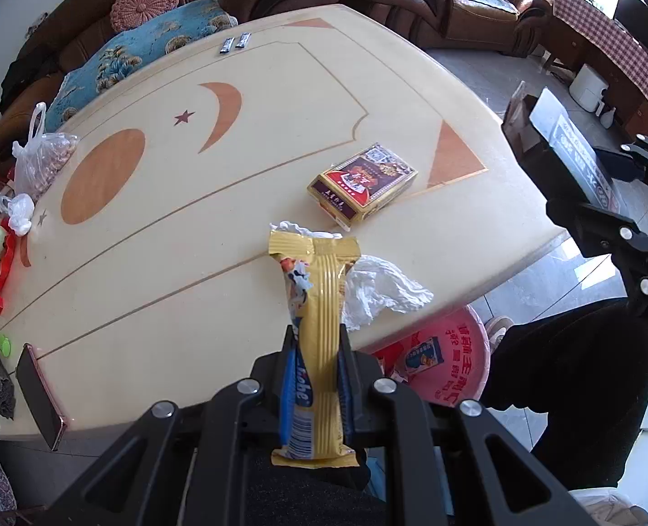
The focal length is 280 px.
[request] Camera-to-pixel [340, 53] range? Tell me briefly.
[reply] I'd estimate 0.405m.
[request] Let me know the depth of the pink bin. Tell me briefly. Write 'null' for anything that's not in the picture.
[reply] Around 0.510m.
[request] Find any table and give the pixel. Write 'null' for anything that's not in the picture.
[reply] [225, 200]
